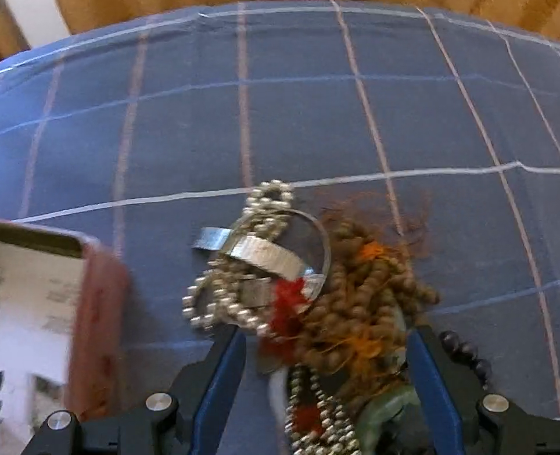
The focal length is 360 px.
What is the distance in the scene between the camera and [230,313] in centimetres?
17.8

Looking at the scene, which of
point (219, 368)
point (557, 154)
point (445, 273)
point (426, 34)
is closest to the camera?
point (219, 368)

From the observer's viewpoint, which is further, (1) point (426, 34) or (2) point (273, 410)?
(1) point (426, 34)

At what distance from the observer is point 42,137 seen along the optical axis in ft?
0.805

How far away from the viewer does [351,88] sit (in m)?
0.255

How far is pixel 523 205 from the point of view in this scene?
216 millimetres

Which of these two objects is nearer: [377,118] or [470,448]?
[470,448]

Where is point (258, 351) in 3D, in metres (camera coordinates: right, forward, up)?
(-0.013, 0.186, -0.067)

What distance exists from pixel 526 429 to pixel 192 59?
30.7 cm

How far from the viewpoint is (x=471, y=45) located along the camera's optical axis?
0.916 feet

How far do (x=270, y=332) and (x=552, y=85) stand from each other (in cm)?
36.1

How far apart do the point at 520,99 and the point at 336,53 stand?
174 millimetres

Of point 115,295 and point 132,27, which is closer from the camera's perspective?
point 115,295

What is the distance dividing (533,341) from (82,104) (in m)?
0.383

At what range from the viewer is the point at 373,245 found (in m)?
0.193

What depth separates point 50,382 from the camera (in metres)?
0.177

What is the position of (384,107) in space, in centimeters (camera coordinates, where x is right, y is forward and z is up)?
(7.6, 24.8, 9.0)

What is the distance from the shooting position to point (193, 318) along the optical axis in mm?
191

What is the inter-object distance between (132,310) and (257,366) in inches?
3.20

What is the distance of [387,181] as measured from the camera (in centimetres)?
22.4

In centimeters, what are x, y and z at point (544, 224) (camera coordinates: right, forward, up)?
(19.3, 21.0, 0.4)

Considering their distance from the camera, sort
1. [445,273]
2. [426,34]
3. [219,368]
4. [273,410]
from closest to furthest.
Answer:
1. [219,368]
2. [273,410]
3. [445,273]
4. [426,34]

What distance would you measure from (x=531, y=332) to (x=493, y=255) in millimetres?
59
